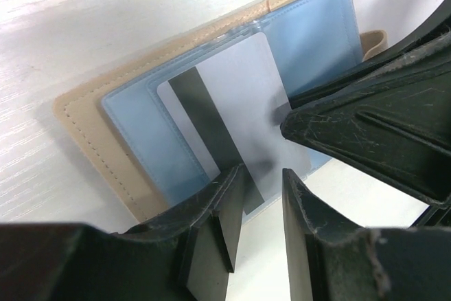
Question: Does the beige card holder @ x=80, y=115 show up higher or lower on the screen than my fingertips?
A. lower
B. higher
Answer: B

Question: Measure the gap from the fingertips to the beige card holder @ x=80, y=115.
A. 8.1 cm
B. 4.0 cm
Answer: A

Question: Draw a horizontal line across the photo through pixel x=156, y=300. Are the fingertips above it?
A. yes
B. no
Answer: A

